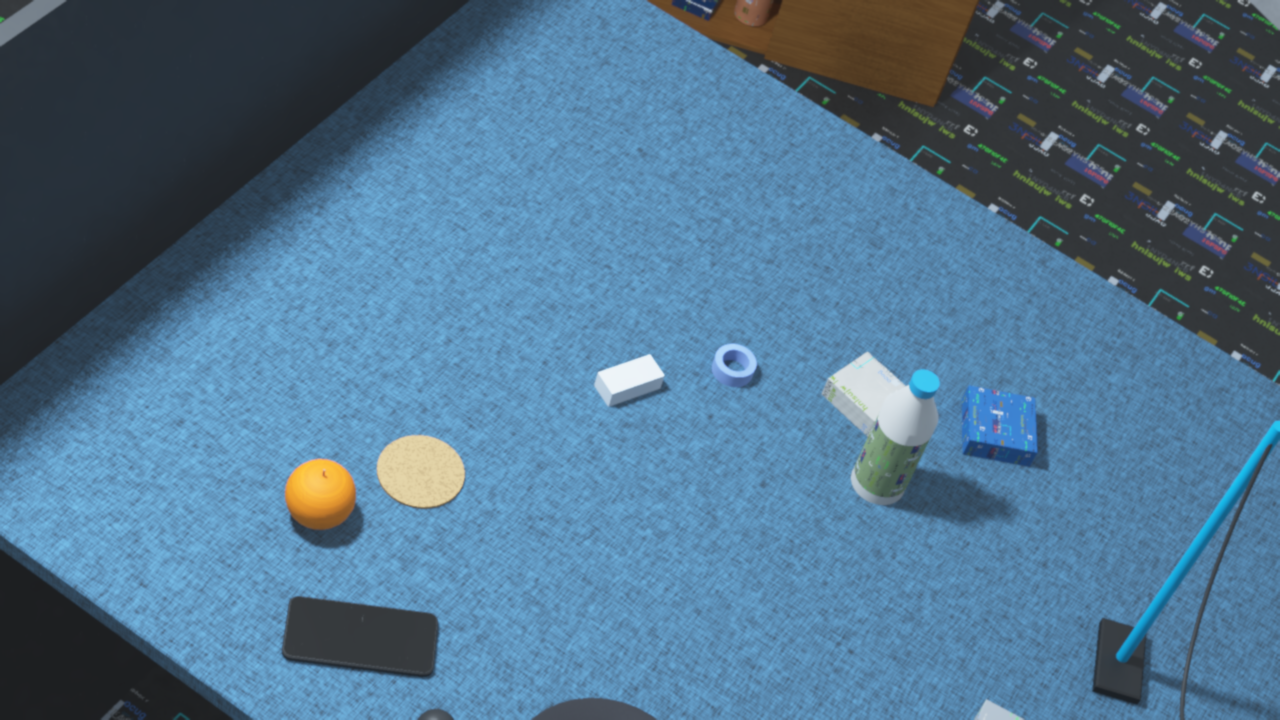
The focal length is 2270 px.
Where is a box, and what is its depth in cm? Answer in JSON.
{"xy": [861, 390], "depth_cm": 259.3}
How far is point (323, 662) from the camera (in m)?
2.27
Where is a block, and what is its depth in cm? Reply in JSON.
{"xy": [629, 380], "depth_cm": 254.6}
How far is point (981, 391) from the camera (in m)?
2.63
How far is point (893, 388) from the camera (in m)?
2.60
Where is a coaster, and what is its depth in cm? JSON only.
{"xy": [420, 472], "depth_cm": 243.6}
